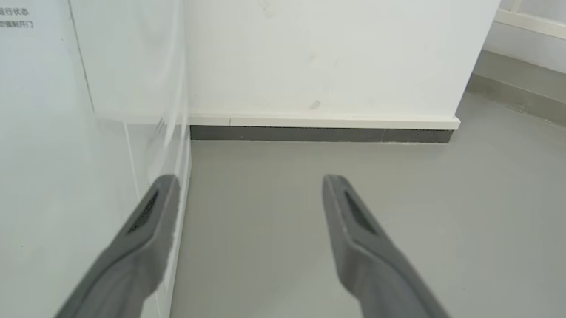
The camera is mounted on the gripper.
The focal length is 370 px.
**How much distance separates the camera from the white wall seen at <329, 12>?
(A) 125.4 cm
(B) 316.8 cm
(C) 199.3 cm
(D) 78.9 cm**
D

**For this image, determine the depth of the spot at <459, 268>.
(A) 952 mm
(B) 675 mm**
B

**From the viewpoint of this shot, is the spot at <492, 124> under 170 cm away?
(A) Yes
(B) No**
A

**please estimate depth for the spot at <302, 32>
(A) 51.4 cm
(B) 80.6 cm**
B

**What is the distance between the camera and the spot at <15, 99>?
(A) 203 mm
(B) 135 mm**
A

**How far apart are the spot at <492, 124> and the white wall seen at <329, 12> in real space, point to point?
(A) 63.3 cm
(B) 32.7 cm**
A

